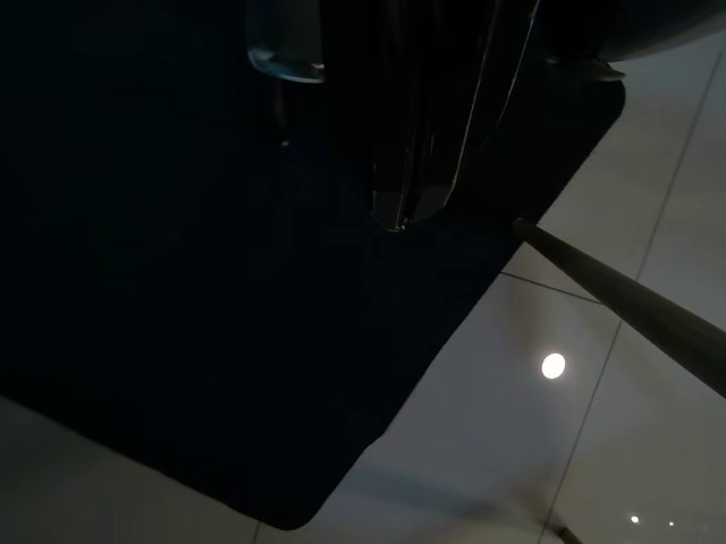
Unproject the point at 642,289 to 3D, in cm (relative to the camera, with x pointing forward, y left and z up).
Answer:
(49.4, -31.8, -1.7)

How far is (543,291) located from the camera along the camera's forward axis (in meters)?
0.82

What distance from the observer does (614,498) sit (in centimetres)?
97.9

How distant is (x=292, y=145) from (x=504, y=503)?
0.80 m

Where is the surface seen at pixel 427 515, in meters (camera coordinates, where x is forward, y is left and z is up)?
(0.839, -0.129, -0.458)

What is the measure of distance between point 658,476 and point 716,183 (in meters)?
0.67

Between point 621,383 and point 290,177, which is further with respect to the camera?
point 621,383

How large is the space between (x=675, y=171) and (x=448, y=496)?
774mm

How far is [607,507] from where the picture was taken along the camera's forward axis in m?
0.98

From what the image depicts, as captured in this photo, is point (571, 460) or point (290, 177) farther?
point (571, 460)

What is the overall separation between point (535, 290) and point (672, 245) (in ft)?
1.11

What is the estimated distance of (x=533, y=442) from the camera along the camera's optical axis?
0.89 metres

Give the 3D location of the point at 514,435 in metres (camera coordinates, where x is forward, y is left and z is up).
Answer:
(0.868, -0.305, -0.317)

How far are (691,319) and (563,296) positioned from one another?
1.334 feet

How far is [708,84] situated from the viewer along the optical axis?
0.84m

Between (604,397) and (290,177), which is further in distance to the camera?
(604,397)

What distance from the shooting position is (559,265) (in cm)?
62.4

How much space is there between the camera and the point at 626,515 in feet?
3.28

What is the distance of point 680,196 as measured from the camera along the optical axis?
2.882 feet

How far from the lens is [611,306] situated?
0.52 m

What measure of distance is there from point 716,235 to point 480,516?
0.77 meters
